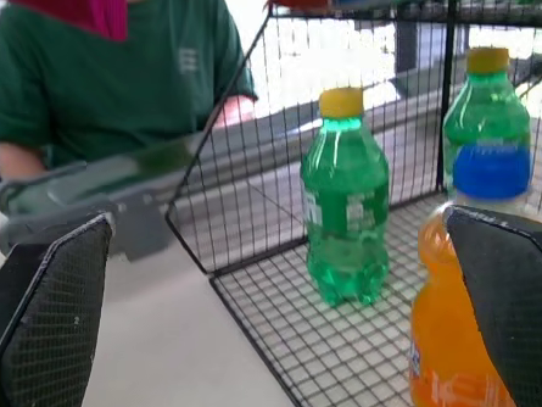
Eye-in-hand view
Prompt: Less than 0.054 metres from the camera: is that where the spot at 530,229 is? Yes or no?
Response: No

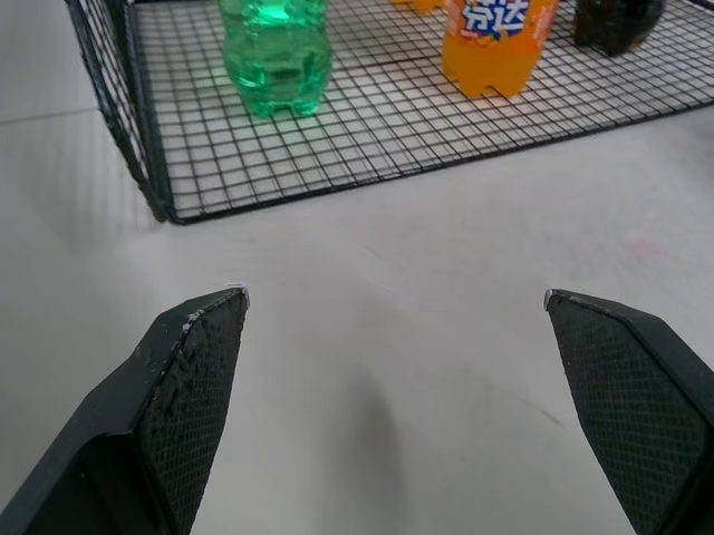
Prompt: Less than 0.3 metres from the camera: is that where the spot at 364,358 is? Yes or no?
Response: Yes

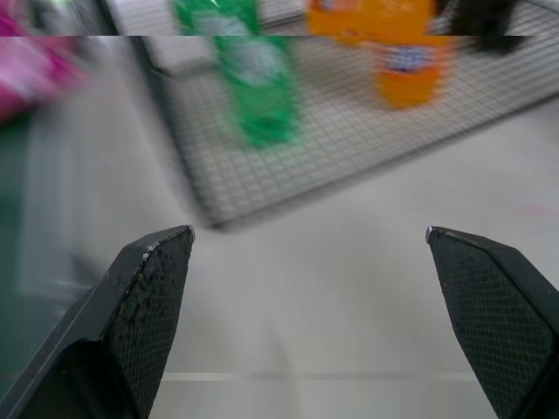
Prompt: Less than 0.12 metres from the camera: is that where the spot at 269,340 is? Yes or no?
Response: No

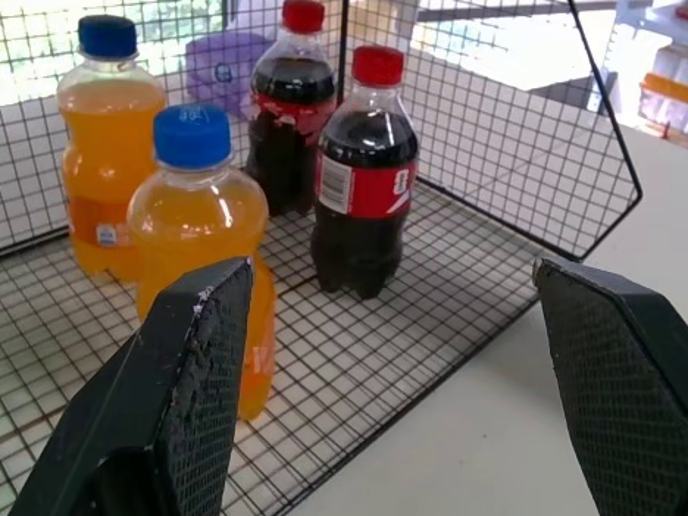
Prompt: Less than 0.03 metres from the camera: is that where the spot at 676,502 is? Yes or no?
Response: No

